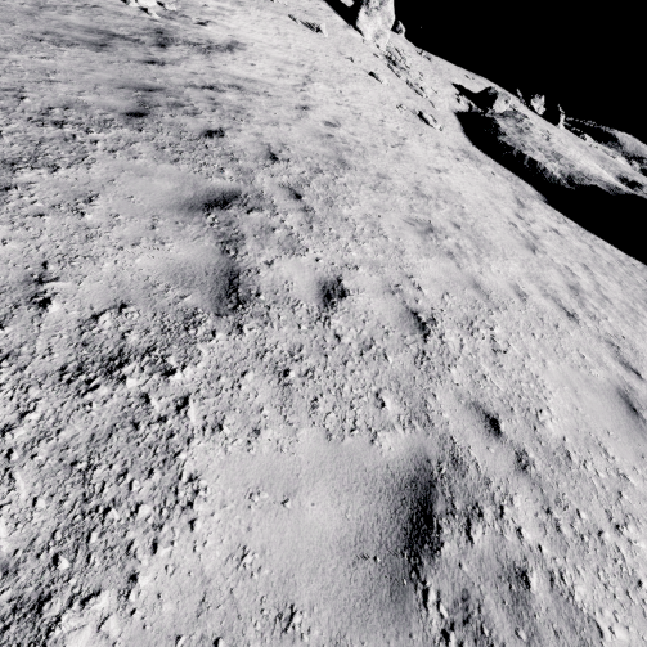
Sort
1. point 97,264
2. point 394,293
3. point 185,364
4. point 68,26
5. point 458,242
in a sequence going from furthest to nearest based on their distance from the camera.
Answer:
point 68,26
point 458,242
point 394,293
point 97,264
point 185,364

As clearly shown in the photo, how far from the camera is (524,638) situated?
252 cm

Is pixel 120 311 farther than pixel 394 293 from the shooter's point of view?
No

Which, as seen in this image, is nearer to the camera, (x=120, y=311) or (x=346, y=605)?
(x=346, y=605)

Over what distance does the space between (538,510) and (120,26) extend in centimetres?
1382

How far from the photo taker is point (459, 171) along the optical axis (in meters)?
15.2

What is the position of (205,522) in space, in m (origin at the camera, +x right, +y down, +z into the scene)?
(-0.65, 1.09, 2.35)

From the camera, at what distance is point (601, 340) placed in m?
6.91

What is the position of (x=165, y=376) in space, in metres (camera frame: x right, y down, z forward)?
(-1.12, 0.36, 2.95)

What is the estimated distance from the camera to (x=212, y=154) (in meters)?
6.11

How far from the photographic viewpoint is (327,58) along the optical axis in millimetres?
19945

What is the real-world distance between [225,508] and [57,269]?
2.34m

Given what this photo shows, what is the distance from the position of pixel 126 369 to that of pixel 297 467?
4.43 ft

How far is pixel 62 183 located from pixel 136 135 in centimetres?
192

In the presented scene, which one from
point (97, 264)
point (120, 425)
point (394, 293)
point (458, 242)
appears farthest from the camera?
point (458, 242)

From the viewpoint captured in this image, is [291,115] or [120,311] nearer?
[120,311]

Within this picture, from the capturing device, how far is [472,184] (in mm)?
14270

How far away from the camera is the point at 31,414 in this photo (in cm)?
243

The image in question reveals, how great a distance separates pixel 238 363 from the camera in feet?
10.8

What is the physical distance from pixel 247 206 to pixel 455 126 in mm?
25878

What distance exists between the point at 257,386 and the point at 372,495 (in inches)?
44.3

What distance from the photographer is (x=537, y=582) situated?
9.26ft

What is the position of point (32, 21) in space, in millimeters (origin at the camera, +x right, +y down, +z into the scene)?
(-6082, -6342, 8280)
